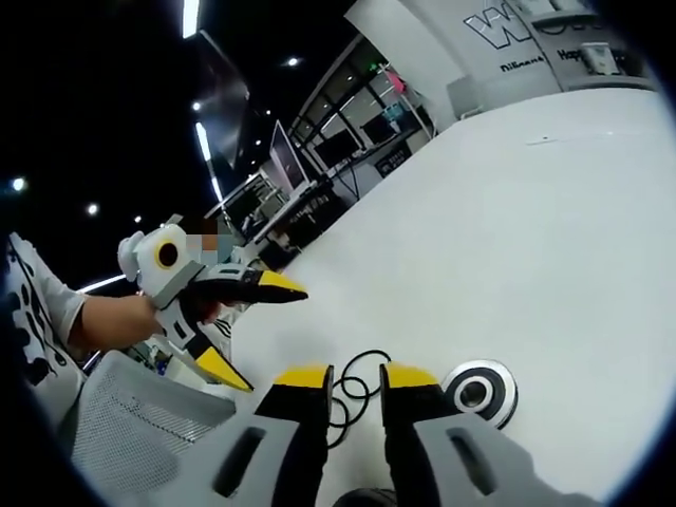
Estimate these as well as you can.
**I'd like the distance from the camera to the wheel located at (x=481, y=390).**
Close to 0.077 metres.

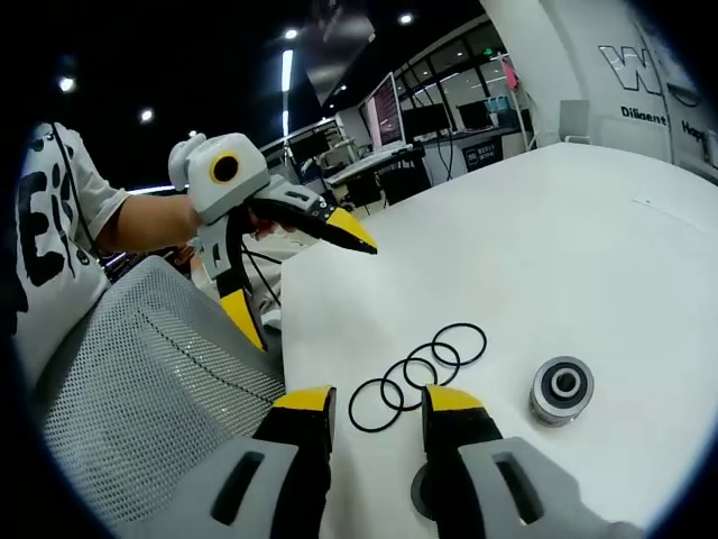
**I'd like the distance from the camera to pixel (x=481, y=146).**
Close to 1.721 metres.

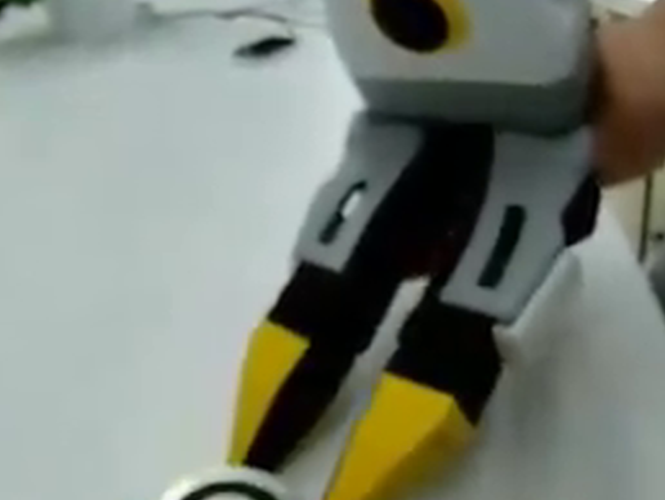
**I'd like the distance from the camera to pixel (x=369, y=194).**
Close to 0.172 metres.

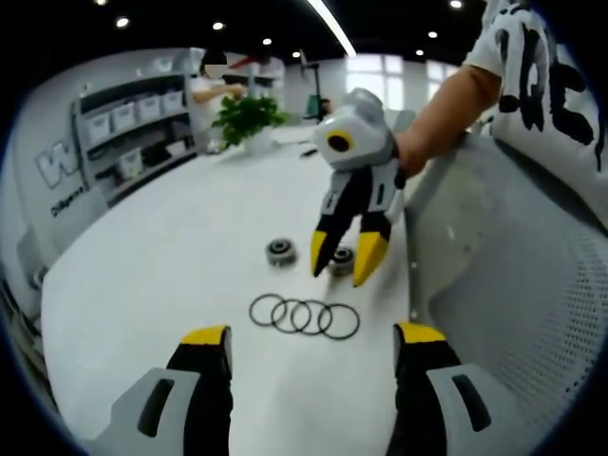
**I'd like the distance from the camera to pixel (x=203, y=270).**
Close to 0.268 metres.

